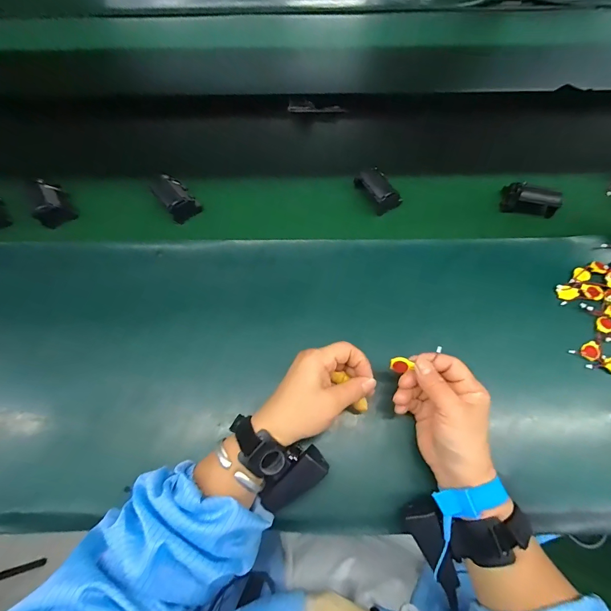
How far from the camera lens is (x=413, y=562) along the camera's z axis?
39.0cm

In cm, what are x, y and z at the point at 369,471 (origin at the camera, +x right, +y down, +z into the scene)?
(7.1, 18.4, 36.7)

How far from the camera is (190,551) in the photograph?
26.7 centimetres

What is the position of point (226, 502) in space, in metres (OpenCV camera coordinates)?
(-0.068, 0.171, 0.286)

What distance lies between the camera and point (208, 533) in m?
0.270

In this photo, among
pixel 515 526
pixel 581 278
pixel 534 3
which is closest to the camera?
pixel 515 526

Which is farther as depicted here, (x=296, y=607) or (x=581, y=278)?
(x=581, y=278)

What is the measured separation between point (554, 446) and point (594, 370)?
113mm

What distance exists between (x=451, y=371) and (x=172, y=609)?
32.0 cm

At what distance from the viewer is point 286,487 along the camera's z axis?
325mm

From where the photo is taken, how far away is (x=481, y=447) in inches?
12.02

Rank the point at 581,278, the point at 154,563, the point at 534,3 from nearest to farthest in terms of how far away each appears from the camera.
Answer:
the point at 154,563 → the point at 581,278 → the point at 534,3

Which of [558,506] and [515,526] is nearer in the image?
[515,526]

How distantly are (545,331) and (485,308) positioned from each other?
0.077 m

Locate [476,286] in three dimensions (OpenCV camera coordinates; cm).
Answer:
(22.7, -2.5, 44.0)

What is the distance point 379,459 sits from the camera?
37.1 centimetres

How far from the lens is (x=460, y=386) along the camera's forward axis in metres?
0.330

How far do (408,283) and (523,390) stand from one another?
187mm

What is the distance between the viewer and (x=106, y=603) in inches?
10.08

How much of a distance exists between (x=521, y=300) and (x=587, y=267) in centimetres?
11.0

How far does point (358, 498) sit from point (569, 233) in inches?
18.60

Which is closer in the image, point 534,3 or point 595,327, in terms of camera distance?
point 595,327

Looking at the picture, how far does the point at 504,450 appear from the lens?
368mm
